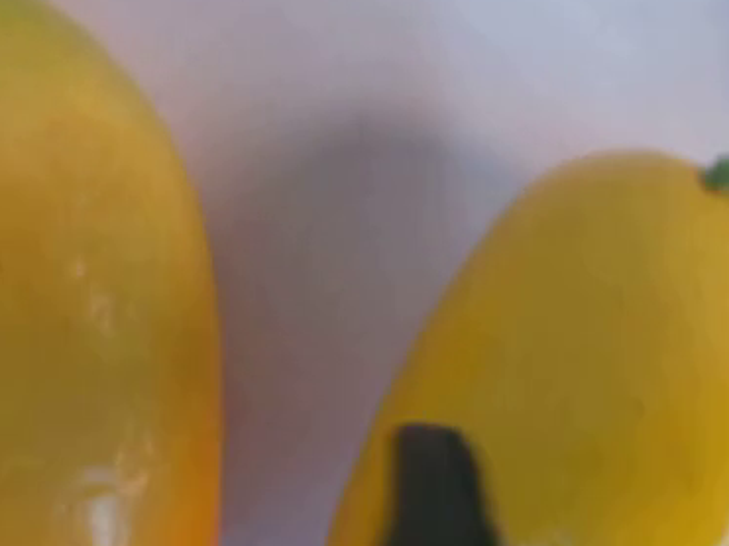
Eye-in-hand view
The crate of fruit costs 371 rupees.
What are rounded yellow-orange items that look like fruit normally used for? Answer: Eating
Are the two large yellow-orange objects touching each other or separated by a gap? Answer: Separated by a gap
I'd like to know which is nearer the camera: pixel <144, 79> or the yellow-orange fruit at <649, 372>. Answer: the yellow-orange fruit at <649, 372>
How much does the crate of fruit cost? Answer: 371 rupees
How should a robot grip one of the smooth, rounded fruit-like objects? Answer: Gently, without squeezing too hard
